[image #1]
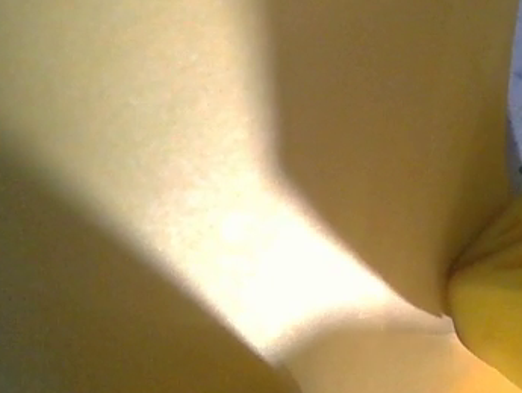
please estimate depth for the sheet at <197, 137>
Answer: The camera is 8 cm from the sheet at <197, 137>.
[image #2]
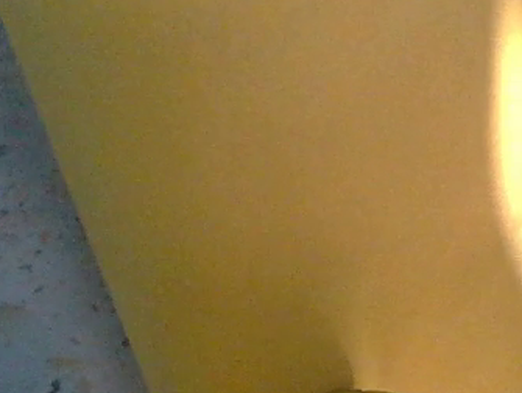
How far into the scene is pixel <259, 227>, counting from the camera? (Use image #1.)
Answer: 8 cm or so.
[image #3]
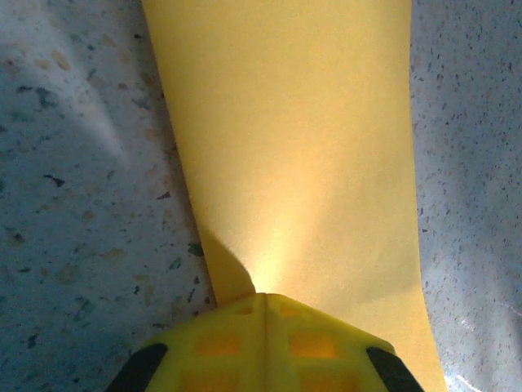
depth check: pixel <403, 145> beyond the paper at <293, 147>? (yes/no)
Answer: Yes
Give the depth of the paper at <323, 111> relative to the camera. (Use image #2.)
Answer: 8 cm.
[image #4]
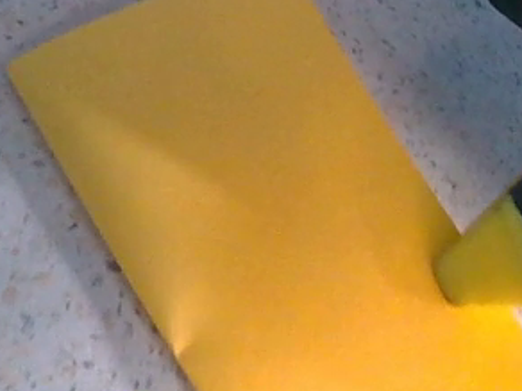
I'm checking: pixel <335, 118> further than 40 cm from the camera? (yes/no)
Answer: No
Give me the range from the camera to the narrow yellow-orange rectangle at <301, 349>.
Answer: I'd say 21 cm.
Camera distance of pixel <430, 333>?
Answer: Its depth is about 22 cm.
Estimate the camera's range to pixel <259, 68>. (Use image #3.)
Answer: Roughly 8 cm.
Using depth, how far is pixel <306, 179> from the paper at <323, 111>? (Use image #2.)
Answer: Looks like 1 cm.
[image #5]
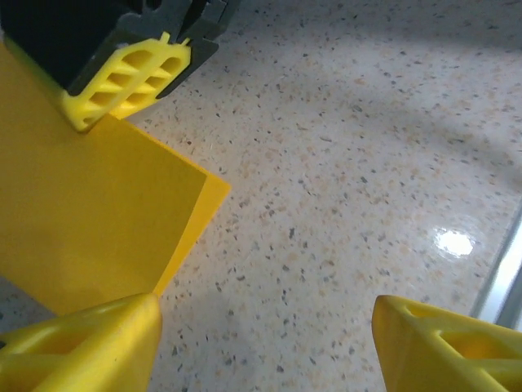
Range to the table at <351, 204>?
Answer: Its depth is about 17 cm.
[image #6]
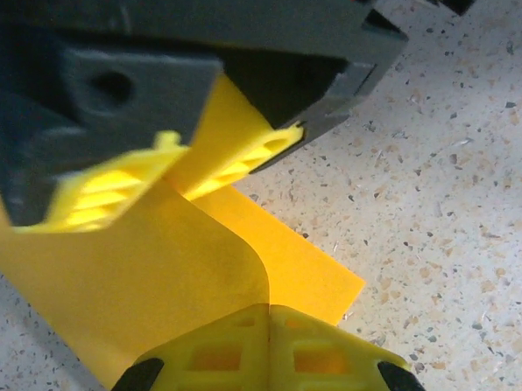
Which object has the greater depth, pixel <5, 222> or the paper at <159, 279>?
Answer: Pixel <5, 222> lies farther out.
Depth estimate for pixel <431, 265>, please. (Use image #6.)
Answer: About 11 cm.
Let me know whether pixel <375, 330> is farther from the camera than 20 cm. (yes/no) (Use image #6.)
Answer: No
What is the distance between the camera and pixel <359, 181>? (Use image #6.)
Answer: Maybe 13 cm.
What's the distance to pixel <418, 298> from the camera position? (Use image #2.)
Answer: Around 9 cm.
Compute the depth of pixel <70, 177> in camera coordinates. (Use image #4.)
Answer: Estimated at 21 cm.
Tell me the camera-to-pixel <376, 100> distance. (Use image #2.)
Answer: It's about 9 cm away.
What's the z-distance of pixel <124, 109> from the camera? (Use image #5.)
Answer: Maybe 14 cm.
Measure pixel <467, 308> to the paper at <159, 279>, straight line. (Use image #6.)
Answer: Around 11 cm, point to point.
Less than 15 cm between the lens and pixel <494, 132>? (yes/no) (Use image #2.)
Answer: Yes
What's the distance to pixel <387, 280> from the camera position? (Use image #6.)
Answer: Its depth is about 12 cm.
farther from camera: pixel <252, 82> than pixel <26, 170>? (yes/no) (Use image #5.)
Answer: Yes
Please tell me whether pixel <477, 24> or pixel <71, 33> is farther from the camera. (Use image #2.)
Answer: Pixel <477, 24> is farther.
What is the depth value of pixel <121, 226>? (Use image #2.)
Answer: The depth is 7 cm.
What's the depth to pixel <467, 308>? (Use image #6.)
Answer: That's 11 cm.
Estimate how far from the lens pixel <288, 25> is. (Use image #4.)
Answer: Looks like 24 cm.
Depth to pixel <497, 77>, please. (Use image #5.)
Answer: It's 19 cm away.
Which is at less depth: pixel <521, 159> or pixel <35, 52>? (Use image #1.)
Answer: I'd say pixel <35, 52>.
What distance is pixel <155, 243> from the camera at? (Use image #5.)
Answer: Close to 13 cm.
